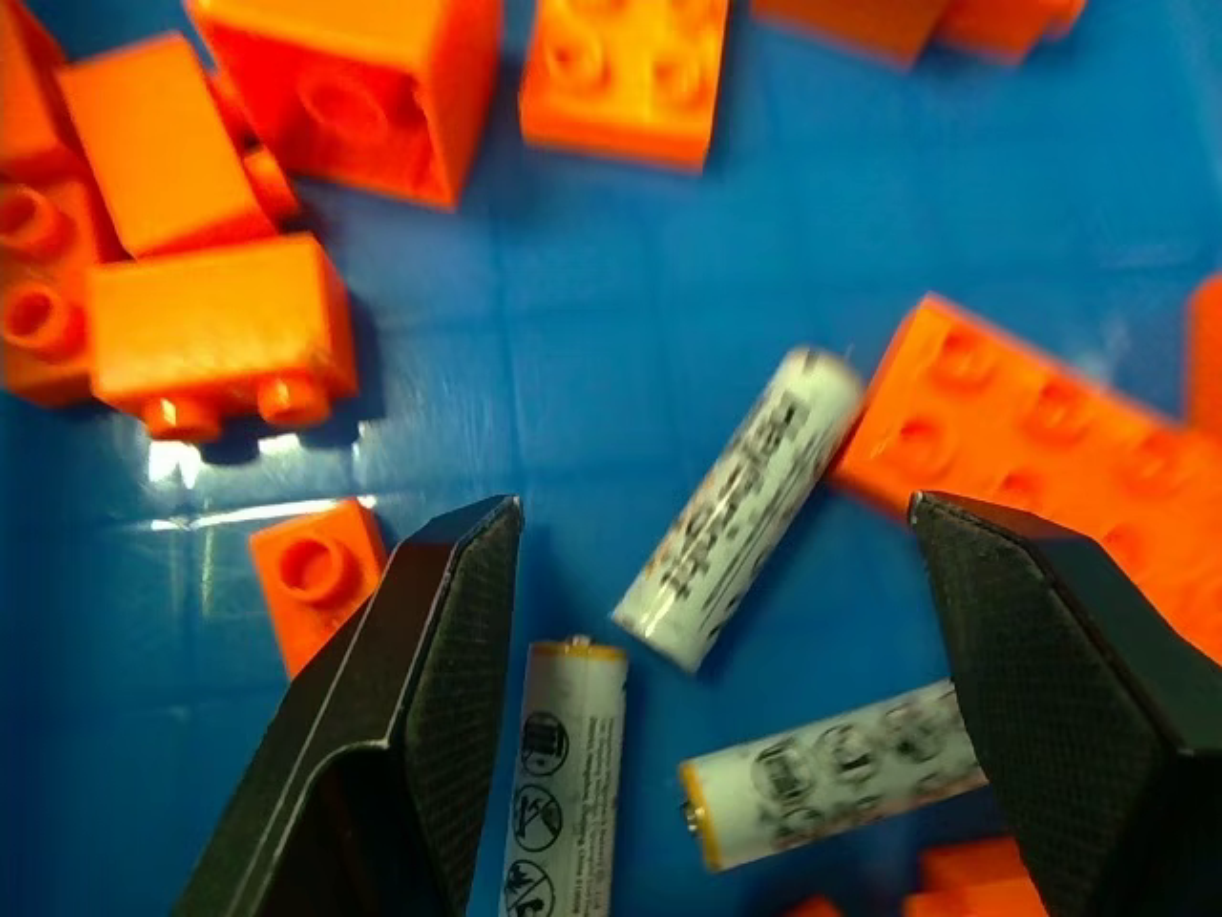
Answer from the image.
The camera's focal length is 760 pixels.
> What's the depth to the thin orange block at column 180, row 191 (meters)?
Approx. 0.10 meters
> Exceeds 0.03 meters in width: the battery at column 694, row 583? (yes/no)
No
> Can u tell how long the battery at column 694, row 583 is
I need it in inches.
Approx. 2 inches
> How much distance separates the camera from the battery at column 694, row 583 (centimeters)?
Approx. 10 centimeters
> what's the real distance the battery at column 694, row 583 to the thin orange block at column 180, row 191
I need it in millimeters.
Approx. 89 millimeters
